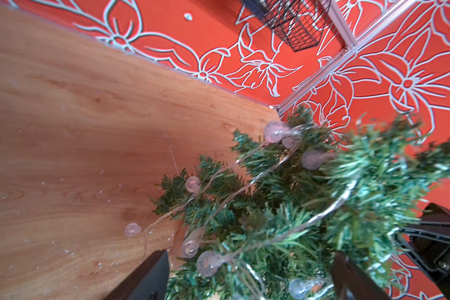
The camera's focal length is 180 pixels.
In an upside-down mirrored copy of this picture, flipped only top to bottom, which half holds the tree located at (366, 168): right or left? Answer in JSON.
Answer:
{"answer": "right"}
Would a depth camera at this viewpoint give the tree located at (366, 168) a lesser depth reading than the bulb located at (193, 180)? Answer in JSON.
Answer:
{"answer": "yes"}
Looking from the camera, where would a wedge on the tree located at (366, 168) stop it from drifting sideways into the bulb located at (193, 180), left or right? Answer in JSON.
Answer:
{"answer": "left"}
To stretch a string straight from the camera to one object, which needs the longer string, the bulb located at (193, 180) or the tree located at (366, 168)? Answer in JSON.
Answer:
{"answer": "the bulb"}
